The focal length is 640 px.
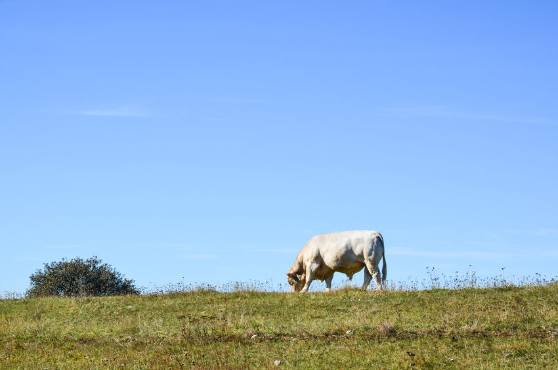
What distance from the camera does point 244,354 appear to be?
14727 mm

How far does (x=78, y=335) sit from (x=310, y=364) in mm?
8276

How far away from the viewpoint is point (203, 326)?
18125 mm

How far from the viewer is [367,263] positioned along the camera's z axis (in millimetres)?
26422

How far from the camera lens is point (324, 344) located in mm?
15297

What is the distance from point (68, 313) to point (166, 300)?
366 cm

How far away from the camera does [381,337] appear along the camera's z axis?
1559 cm

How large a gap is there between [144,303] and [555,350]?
15264 millimetres

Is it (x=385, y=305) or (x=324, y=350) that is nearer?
(x=324, y=350)

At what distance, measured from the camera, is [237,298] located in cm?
2436

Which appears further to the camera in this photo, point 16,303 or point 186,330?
point 16,303

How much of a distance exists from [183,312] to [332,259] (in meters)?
7.96

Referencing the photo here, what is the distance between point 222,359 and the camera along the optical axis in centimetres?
1428

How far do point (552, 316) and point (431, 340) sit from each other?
3.94 meters

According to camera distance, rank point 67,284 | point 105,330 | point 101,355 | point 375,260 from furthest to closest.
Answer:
point 67,284 → point 375,260 → point 105,330 → point 101,355

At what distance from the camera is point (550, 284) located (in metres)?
23.2

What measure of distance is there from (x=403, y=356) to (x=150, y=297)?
47.5ft

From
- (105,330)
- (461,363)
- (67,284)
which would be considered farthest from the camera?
(67,284)

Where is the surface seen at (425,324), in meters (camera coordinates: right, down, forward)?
(3.83, 3.65, 16.73)

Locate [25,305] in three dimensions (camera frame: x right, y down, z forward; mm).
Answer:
(-10079, 4811, 25547)

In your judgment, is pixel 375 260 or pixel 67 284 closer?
pixel 375 260

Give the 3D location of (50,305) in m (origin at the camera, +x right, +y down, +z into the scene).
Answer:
(-8.89, 4.71, 25.00)

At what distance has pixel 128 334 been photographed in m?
18.2
